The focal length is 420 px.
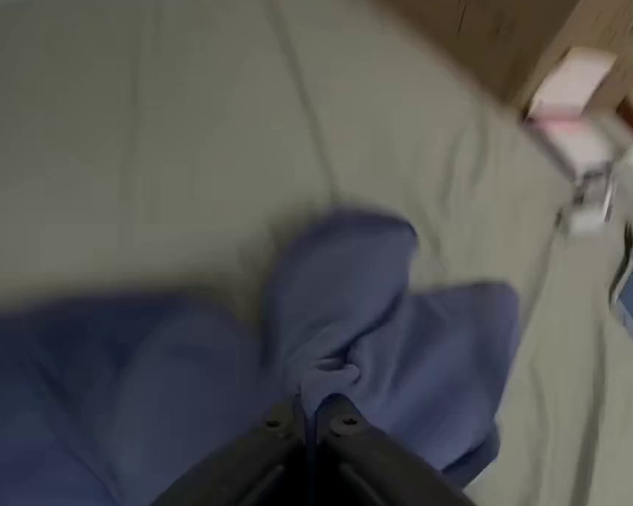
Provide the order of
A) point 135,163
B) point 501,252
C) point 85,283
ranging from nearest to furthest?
point 85,283
point 135,163
point 501,252

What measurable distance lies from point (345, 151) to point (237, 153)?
0.125 m

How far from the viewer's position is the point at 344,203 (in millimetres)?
429

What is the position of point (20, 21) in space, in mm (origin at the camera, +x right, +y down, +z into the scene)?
(-462, -353, 483)

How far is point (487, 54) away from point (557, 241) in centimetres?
39.0

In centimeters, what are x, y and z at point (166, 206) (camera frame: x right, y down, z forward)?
(-13.9, -4.2, 37.4)

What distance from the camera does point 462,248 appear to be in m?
0.442

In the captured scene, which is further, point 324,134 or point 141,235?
point 324,134

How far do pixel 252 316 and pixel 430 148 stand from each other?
0.328 metres

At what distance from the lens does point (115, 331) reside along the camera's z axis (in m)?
0.287

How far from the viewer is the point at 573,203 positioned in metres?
0.553

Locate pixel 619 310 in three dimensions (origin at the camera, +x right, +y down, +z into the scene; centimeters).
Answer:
(40.3, 8.3, 46.8)

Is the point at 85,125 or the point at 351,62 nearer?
the point at 85,125

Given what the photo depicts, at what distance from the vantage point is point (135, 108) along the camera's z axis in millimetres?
434

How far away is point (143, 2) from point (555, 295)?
0.737 m

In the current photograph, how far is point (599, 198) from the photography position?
1.805ft

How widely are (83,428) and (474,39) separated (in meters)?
0.822

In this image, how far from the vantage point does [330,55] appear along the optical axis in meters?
0.586

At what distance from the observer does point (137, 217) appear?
14.18 inches

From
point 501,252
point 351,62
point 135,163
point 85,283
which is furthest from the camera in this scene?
point 351,62

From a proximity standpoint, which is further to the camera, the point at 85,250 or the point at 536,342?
the point at 536,342

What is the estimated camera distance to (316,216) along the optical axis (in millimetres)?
411

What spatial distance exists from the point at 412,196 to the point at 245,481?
420 mm
